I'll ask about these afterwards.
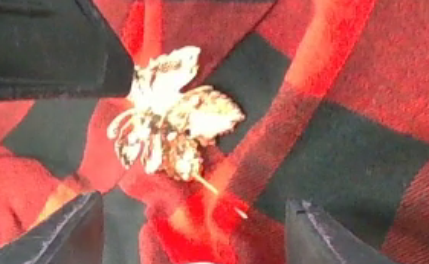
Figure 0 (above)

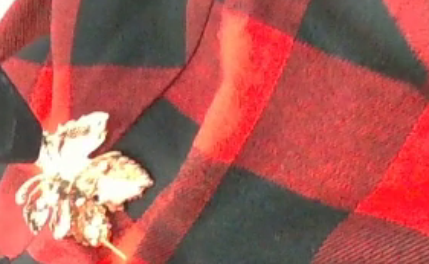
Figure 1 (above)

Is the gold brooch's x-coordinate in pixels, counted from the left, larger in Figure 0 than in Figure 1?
yes

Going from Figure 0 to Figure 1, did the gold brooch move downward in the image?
yes

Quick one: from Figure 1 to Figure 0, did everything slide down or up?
up

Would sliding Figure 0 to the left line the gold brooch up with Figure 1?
yes

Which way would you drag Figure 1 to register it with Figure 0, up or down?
up

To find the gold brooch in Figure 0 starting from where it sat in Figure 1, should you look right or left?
right

